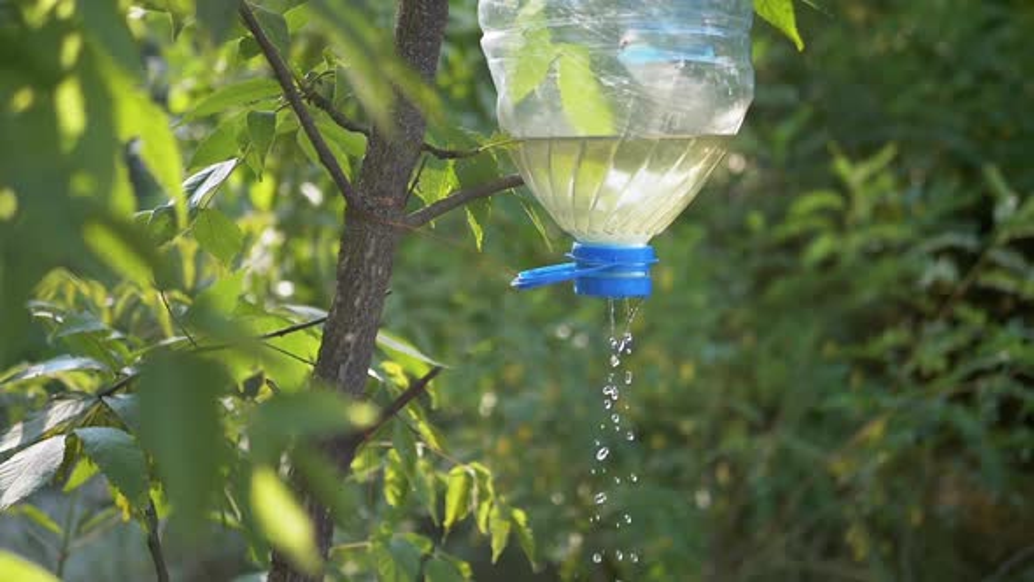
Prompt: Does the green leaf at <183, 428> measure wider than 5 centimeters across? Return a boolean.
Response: False

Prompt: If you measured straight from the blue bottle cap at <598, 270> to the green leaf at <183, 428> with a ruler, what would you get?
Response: Approx. 57.1 centimeters.

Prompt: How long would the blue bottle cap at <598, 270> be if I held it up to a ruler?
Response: Approx. 8.8 centimeters.

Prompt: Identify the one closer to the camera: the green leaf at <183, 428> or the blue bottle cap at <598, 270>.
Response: The green leaf.

